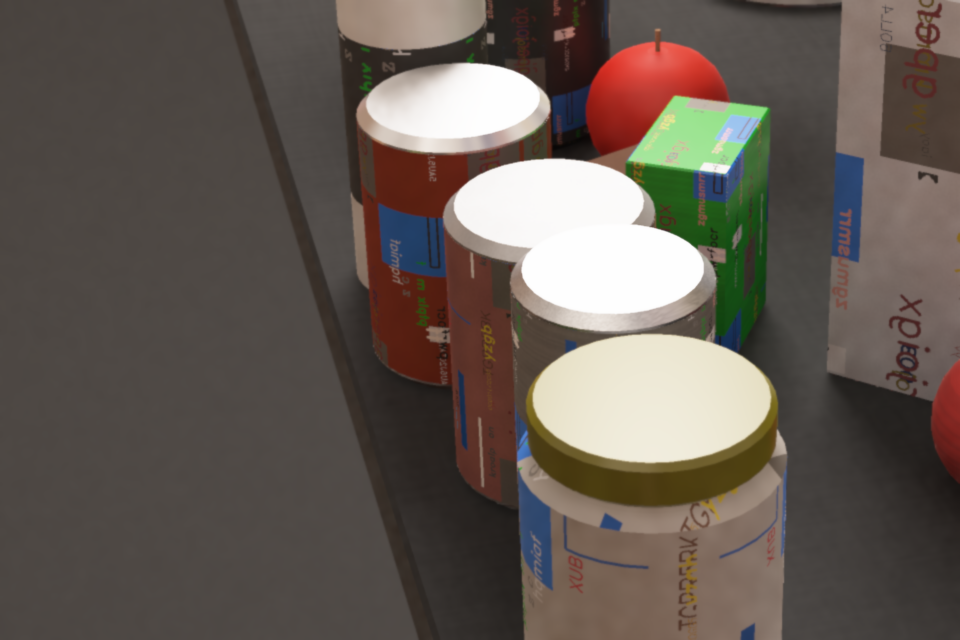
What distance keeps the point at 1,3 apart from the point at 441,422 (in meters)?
2.715

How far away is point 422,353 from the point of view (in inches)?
35.78

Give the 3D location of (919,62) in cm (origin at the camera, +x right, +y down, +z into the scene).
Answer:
(15.6, -9.2, 83.2)

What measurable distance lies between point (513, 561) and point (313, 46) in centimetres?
46.1

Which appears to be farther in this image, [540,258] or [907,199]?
[907,199]

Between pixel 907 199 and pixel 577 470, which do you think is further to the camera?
pixel 907 199

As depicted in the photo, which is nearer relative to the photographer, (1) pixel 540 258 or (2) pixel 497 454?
(1) pixel 540 258

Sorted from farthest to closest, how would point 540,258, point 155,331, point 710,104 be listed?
point 155,331
point 710,104
point 540,258

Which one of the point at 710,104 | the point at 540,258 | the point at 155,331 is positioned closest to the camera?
the point at 540,258

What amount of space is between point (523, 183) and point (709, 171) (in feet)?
0.277

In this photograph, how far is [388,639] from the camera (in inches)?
84.19

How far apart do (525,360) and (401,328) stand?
167 mm

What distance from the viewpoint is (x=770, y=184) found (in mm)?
1057

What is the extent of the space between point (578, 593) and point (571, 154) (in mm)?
459

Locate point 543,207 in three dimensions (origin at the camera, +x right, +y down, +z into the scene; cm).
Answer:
(2.2, -3.9, 81.2)

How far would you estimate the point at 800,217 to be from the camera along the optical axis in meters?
1.029

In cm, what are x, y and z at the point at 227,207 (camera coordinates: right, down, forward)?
(-31.1, -13.9, 288.3)

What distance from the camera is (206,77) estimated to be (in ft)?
10.553

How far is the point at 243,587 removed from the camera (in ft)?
7.267

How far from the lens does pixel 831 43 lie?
118.6 cm

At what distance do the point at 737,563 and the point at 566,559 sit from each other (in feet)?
0.157

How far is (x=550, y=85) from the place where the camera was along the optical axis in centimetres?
107.1

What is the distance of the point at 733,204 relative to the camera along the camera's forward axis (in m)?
0.888
